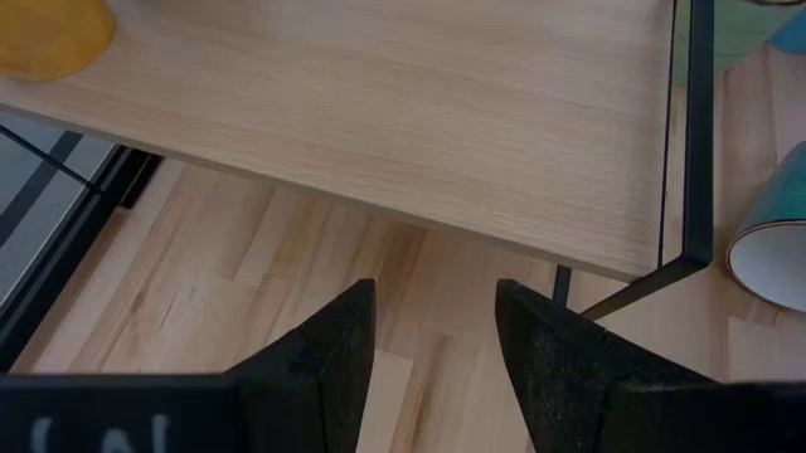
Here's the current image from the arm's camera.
(1) What is the forward (approach-axis) distance from the jaw tips to the ribbed teal ceramic mug located at [768, 246] (cm)?
Solution: 18.4 cm in the pointing direction.
(2) Gripper needs to face the orange mug located at [54, 30]. What's the shift across and up/down (cm)?
Solution: 20.0 cm left and 8.2 cm up should do it.
(3) How far ahead, along the approach direction, is the orange mug located at [54, 30] from the gripper fingers (cm)?
Solution: Approx. 14.4 cm.
